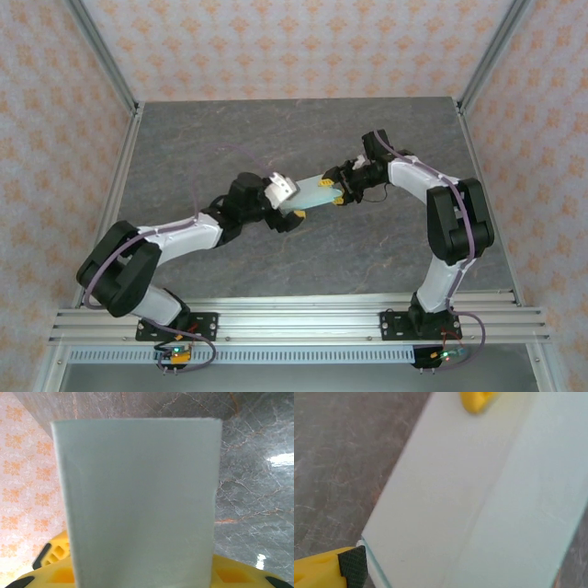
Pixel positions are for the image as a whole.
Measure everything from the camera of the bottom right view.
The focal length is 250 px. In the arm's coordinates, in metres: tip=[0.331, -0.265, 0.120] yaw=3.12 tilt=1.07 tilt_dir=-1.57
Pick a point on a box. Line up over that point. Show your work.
Box: pixel (497, 492)
Where the gripper would land: (478, 562)
Offset right in the image ≈ 0.008 m
Offset up in the image ≈ 0.027 m
Image right, in the arm's axes = (cos(yaw), sin(yaw)) = (cos(3.12), sin(3.12)) = (-1.000, 0.022)
Image up, in the arm's axes = (-sin(yaw), cos(yaw)) = (-0.022, -1.000)
Move = offset right × image right + offset up × image up = 0.008 × (-1.000, 0.022) + 0.027 × (-0.022, -1.000) = (-0.009, -0.027) m
New position = tip + move = (0.331, -0.265) + (-0.009, -0.027) = (0.322, -0.292) m
Distance to move = √((-0.009)² + (-0.027)²) = 0.028 m
Lined up before moving (within 0.02 m)? 0.028 ≥ 0.02, so no
